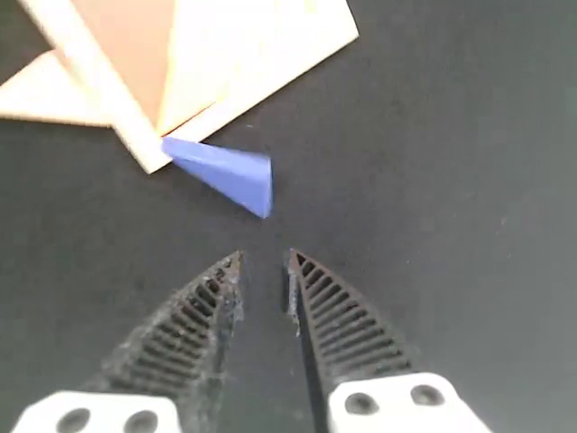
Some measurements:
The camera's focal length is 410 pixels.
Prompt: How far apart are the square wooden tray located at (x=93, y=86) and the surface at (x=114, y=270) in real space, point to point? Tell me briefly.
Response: Approximately 7.9 cm.

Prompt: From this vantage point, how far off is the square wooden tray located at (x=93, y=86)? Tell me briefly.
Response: Roughly 16.3 cm.

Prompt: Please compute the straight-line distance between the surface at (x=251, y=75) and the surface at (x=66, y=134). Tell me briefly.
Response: Around 8.3 cm.

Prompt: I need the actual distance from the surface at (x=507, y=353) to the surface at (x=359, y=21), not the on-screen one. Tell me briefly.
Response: Around 26.4 cm, point to point.

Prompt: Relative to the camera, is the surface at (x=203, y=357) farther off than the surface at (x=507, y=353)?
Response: No

